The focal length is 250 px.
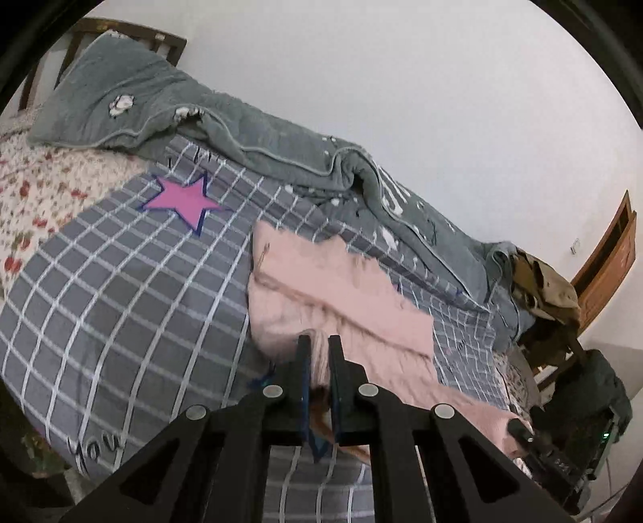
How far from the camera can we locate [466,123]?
699 millimetres

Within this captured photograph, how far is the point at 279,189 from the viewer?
48.8cm

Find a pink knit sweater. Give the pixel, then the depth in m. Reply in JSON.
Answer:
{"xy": [341, 290], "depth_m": 0.399}

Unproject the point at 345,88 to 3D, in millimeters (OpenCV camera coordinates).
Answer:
(101, -690, 693)

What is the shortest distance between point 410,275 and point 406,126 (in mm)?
584

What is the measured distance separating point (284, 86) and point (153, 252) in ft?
2.659

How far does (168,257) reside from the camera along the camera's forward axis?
27.7 cm

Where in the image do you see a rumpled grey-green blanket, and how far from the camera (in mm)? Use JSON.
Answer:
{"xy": [281, 144], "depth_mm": 514}

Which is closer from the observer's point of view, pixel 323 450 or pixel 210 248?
pixel 323 450

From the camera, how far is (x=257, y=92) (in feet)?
2.356

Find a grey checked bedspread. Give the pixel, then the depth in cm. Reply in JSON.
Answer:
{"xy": [120, 290], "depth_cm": 20.4}

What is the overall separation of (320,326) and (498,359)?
783 millimetres

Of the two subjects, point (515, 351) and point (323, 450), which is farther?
point (515, 351)

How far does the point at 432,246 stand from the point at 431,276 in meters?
0.098

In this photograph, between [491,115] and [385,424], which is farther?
[491,115]

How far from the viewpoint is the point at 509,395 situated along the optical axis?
536mm

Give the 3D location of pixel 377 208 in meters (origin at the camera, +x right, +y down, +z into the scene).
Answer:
(0.149, -0.176, 0.587)

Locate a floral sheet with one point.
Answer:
(35, 189)

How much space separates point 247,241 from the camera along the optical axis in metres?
0.400

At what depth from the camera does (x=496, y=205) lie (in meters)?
0.865

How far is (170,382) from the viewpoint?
185 mm
